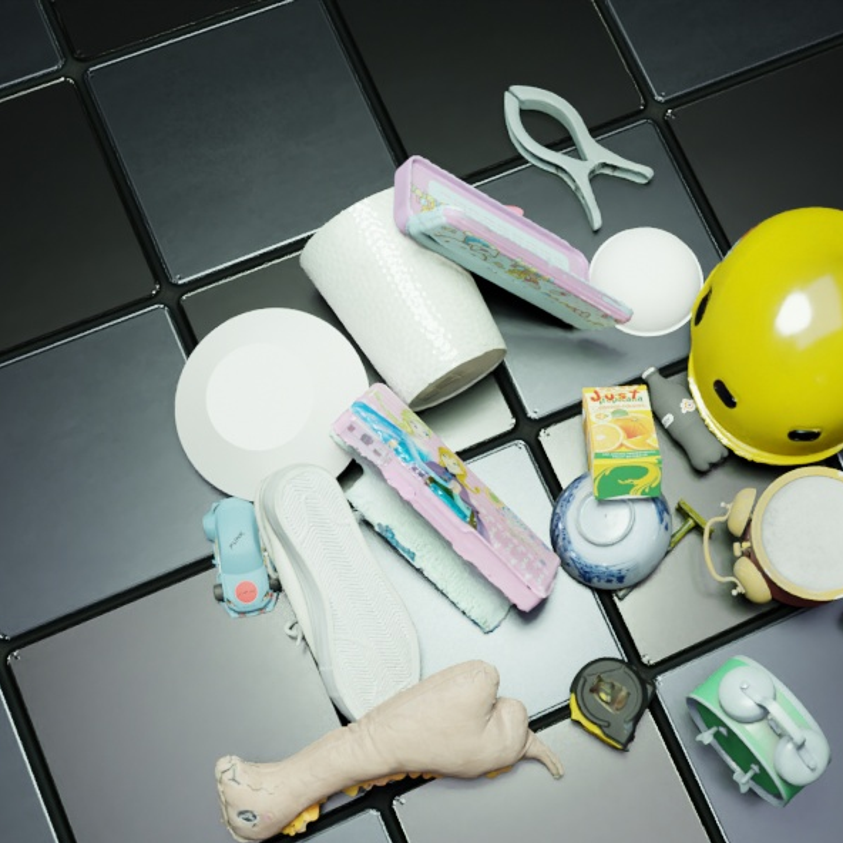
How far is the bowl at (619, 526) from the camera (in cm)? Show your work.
Opposite edges: (550, 531), (673, 530)
True span ≈ 10.9 cm
Span in the image = sqrt((673 - 550)^2 + (531 - 530)^2) = 123 px
Focal length ≈ 1310 px
Depth = focal length * true span / span in the image = 1310 * 10.9 / 123 = 116.1 cm
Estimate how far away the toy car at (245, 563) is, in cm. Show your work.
Opposite edges: (231, 496), (253, 615)
True span ≈ 10.6 cm
Span in the image = sqrt((253 - 231)^2 + (615 - 496)^2) = 121 px
Depth = focal length * true span / span in the image = 1310 * 10.6 / 121 = 114.8 cm
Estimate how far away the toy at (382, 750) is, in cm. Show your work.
Opposite edges: (217, 783), (528, 717)
True span ≈ 26.6 cm
Span in the image = sqrt((528 - 217)^2 + (783 - 717)^2) = 318 px
Depth = focal length * true span / span in the image = 1310 * 26.6 / 318 = 109.6 cm
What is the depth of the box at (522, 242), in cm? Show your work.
Opposite edges: (394, 186), (631, 316)
True span ≈ 23.6 cm
Span in the image = sqrt((631 - 394)^2 + (316 - 186)^2) = 270 px
Depth = focal length * true span / span in the image = 1310 * 23.6 / 270 = 114.5 cm
